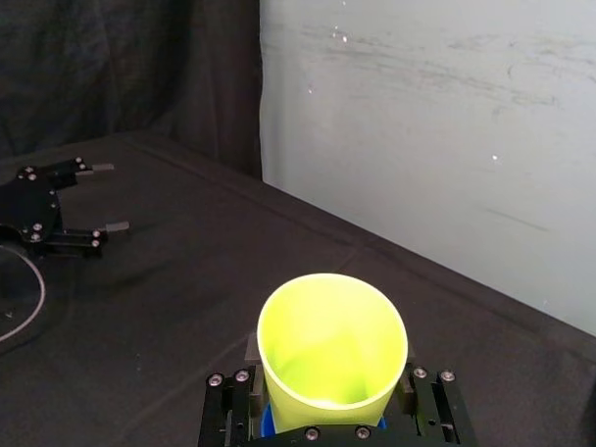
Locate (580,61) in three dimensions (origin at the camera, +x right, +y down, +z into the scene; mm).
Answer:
(358, -205, 482)

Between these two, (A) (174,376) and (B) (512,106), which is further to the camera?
(B) (512,106)

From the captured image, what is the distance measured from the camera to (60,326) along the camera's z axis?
35.0cm

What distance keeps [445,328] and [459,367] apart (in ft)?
0.14

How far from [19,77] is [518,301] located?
787 millimetres

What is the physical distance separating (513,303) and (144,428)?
13.81 inches

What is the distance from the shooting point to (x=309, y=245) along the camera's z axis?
1.526 ft

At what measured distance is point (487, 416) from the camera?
28.3 centimetres

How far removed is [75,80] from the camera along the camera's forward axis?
0.68 metres

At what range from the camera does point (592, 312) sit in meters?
0.58

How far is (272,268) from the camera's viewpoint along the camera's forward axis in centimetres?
42.8

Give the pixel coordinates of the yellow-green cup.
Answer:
(330,345)

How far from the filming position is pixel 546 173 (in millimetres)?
555

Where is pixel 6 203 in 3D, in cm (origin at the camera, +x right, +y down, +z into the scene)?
(-23.7, -1.6, 31.4)

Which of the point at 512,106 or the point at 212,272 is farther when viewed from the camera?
the point at 512,106

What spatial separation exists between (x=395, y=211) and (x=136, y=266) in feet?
1.70

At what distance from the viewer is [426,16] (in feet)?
1.95

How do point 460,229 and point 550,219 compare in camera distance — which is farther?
point 460,229
